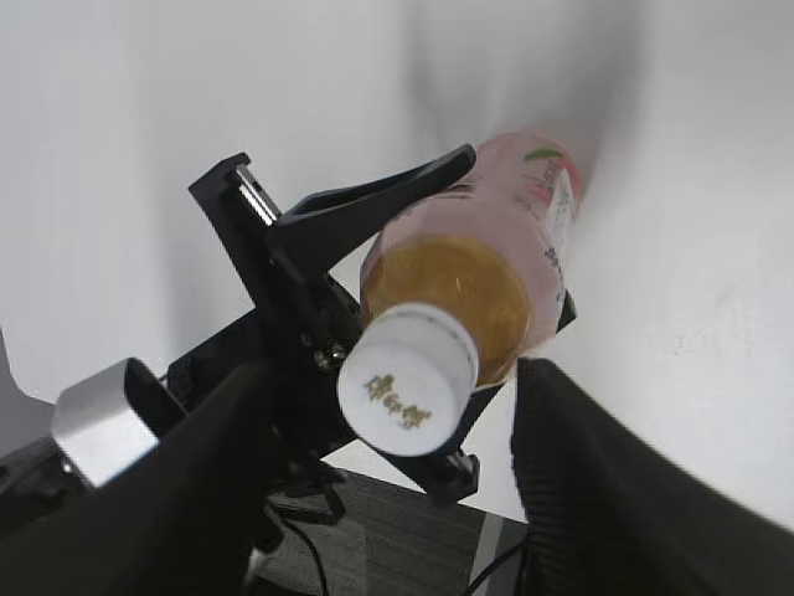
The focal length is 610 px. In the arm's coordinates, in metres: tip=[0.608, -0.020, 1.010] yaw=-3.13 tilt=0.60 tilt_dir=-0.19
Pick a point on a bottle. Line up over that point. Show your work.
Bottle: at (495, 266)
Going straight down, the gripper lands at: (393, 403)
Gap right in the image ≈ 0.006 m
Gap up in the image ≈ 0.021 m
Image right, in the arm's axes = (cos(yaw), sin(yaw)) = (cos(-3.13), sin(-3.13)) = (-1.000, -0.012)
Image up, in the arm's axes = (-sin(yaw), cos(yaw)) = (0.012, -1.000)
Move = gap right · image right + gap up · image up = 0.006 · (-1.000, -0.012) + 0.021 · (0.012, -1.000) = (-0.006, -0.021) m
Target = tip + move = (0.608, -0.020) + (-0.006, -0.021) = (0.602, -0.041) m
Distance to move = √((-0.006)² + (-0.021)²) = 0.022 m
Lined up before moving (within 0.02 m)? 0.022 ≥ 0.02, so no
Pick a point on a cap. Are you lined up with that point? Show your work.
Cap: at (410, 378)
Going straight down, the gripper lands at: (393, 403)
Gap right in the image ≈ 0.008 m
Gap up in the image ≈ 0.011 m
Image right, in the arm's axes = (cos(yaw), sin(yaw)) = (cos(-3.13), sin(-3.13)) = (-1.000, -0.012)
Image up, in the arm's axes = (-sin(yaw), cos(yaw)) = (0.012, -1.000)
Move = gap right · image right + gap up · image up = 0.008 · (-1.000, -0.012) + 0.011 · (0.012, -1.000) = (-0.008, -0.011) m
Target = tip + move = (0.608, -0.020) + (-0.008, -0.011) = (0.600, -0.031) m
Distance to move = √((-0.008)² + (-0.011)²) = 0.014 m
Lined up (within 0.02 m)? 0.014 < 0.02, so yes
